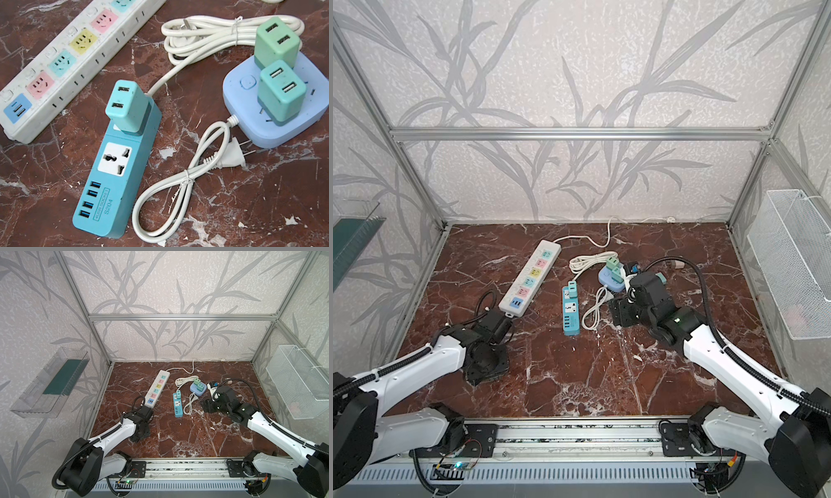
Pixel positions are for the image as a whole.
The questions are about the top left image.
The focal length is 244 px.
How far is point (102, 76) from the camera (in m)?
0.365
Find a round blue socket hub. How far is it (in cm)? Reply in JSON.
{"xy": [313, 106], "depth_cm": 25.4}
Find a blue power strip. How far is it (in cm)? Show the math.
Location: (121, 165)
Edge pixels: (96, 156), (143, 174)
Span in pixels = √((143 − 96)² + (174 − 156)²) = 50 px
Real span ≈ 5.7 cm
Distance from the camera = focal length × real span / span in pixels = 244 × 5.7 / 50 = 27.8 cm
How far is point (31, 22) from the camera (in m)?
0.441
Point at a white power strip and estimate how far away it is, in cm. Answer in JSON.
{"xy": [77, 53], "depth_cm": 34.7}
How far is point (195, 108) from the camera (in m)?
0.317
